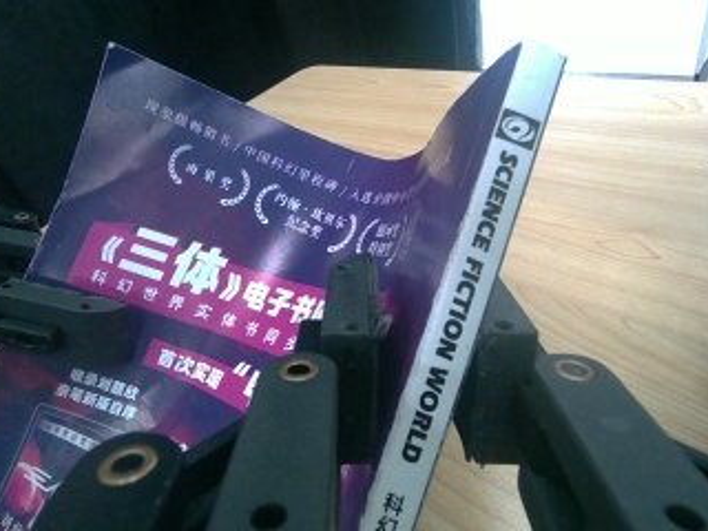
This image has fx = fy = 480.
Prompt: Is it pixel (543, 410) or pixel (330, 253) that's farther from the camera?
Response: Pixel (330, 253).

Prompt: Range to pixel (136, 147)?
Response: 167 mm.

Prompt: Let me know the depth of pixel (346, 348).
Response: 74 mm.

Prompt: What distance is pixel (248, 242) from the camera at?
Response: 166 mm.

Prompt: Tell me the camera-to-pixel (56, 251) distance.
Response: 167 mm.

